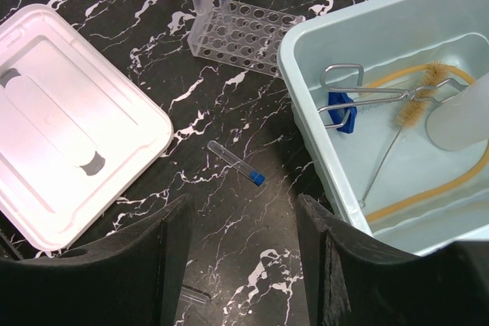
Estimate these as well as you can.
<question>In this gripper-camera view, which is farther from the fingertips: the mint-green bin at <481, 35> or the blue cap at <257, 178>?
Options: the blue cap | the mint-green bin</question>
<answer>the mint-green bin</answer>
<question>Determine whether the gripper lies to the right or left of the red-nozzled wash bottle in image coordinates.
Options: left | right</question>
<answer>left</answer>
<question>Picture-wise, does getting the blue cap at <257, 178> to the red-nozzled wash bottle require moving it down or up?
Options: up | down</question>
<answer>up</answer>
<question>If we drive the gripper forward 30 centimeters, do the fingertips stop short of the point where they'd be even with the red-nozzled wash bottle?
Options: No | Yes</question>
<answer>No</answer>
